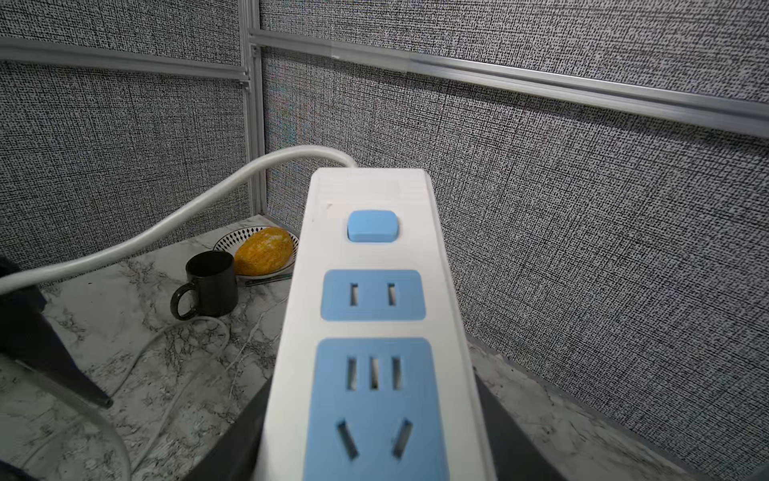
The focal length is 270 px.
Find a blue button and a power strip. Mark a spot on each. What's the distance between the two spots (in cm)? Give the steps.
Blue button: pixel (372, 226), depth ~ 11.0 cm
Power strip: pixel (375, 406), depth ~ 7.6 cm
Offset in the image plane ~ 4.9 cm
Depth offset = 11.0 - 7.6 = 3.4 cm
Total distance = sqrt(offset in the image plane**2 + depth offset**2) = sqrt(4.9**2 + 3.4**2) = 6.0 cm
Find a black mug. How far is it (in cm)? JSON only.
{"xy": [212, 284], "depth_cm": 51.6}
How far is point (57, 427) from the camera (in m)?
0.362
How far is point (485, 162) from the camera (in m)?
0.484
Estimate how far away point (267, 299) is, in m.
0.614
